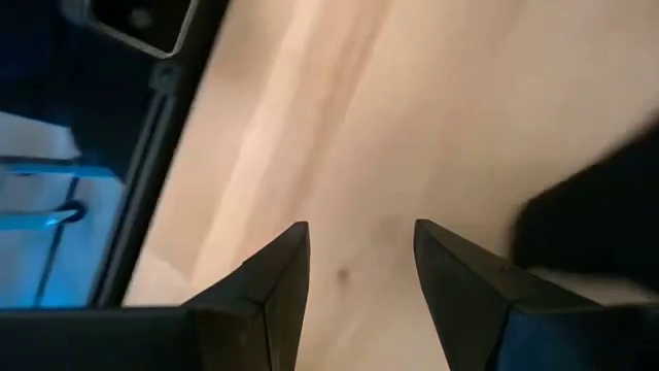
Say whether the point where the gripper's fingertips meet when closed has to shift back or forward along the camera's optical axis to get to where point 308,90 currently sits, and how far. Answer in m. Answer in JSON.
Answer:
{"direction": "forward", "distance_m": 0.039}

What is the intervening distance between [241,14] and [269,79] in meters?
0.04

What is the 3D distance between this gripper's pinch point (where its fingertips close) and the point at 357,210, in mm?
26

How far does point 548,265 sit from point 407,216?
4.6 centimetres

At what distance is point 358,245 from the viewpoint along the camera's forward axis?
0.13 metres

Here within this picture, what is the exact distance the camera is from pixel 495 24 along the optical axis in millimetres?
113

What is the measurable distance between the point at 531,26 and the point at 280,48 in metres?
0.10

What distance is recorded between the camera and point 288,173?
0.15 metres

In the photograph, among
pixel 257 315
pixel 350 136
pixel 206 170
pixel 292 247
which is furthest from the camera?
pixel 206 170

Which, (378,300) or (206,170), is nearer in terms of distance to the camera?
(378,300)

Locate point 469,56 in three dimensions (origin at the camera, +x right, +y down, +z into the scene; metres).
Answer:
(0.050, -0.046, 0.117)

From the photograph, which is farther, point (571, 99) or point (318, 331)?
point (318, 331)

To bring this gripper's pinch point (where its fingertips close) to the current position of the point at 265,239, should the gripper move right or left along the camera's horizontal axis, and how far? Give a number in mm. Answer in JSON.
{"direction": "left", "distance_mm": 40}

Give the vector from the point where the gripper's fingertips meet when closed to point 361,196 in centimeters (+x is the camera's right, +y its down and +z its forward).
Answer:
(0.3, -1.4, 2.4)

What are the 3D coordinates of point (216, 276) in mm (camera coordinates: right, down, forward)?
(-56, 46, 168)

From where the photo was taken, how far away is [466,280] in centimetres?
7.3

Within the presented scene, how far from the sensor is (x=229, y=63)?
6.79 inches

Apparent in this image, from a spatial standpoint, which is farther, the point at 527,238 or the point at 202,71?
the point at 202,71

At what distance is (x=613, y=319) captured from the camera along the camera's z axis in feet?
0.13

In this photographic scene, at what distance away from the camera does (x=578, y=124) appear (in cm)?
10.0

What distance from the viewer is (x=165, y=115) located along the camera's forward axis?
0.615ft

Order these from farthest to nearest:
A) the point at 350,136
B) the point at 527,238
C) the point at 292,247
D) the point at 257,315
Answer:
1. the point at 350,136
2. the point at 527,238
3. the point at 292,247
4. the point at 257,315

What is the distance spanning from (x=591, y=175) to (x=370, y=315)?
0.09m

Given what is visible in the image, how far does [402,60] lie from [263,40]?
73mm

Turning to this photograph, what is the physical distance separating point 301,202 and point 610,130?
4.31 inches

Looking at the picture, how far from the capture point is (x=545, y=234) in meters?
0.10

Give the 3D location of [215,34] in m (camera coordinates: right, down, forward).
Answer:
(-0.061, -0.082, 0.179)
